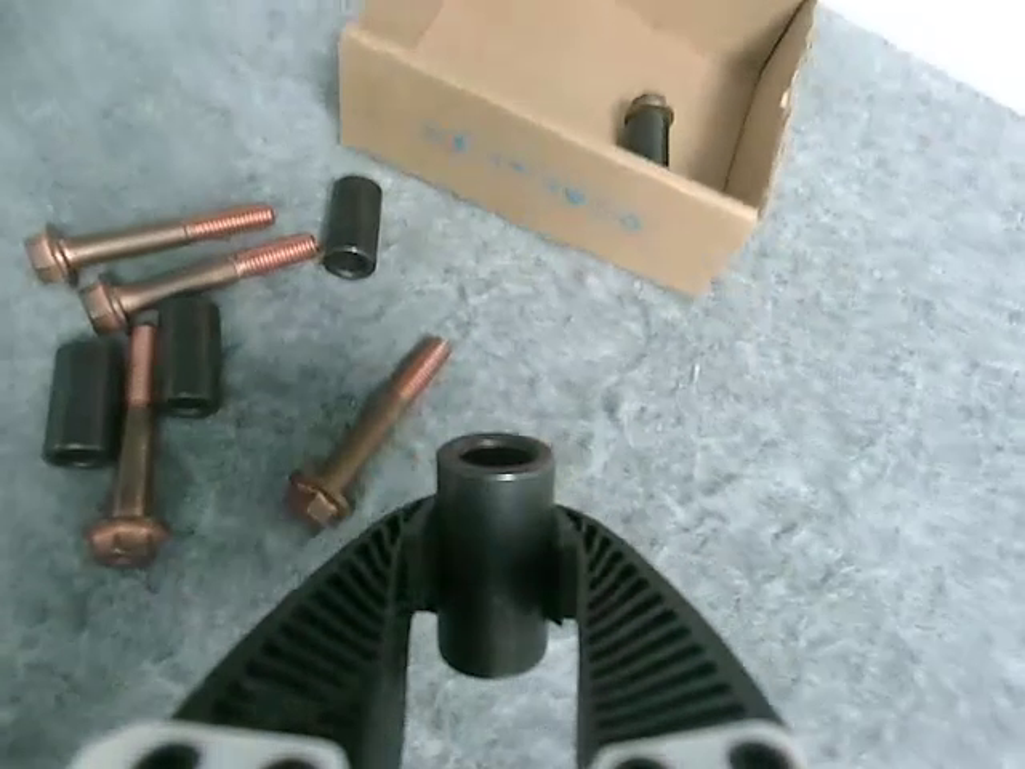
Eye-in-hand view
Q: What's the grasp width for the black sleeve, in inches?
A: 0.7 in
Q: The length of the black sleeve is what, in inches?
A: 1.6 in
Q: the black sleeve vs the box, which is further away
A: The box
